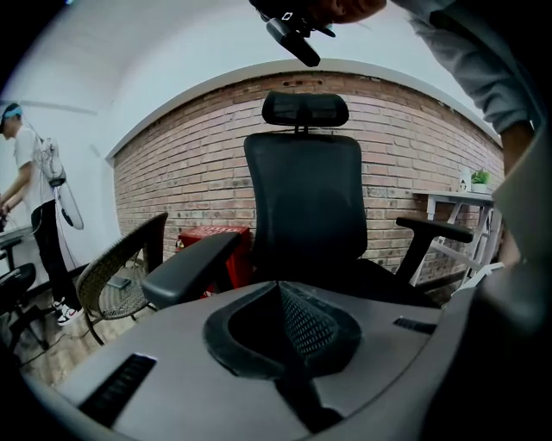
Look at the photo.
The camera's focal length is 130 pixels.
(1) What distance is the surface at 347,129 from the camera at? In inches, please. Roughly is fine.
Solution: About 22 inches
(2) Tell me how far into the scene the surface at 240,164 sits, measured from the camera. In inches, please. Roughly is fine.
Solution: About 29 inches
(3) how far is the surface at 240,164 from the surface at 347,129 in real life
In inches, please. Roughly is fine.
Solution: About 25 inches
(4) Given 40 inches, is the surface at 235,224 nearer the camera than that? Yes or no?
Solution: Yes
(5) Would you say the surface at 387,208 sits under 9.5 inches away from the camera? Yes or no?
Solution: No
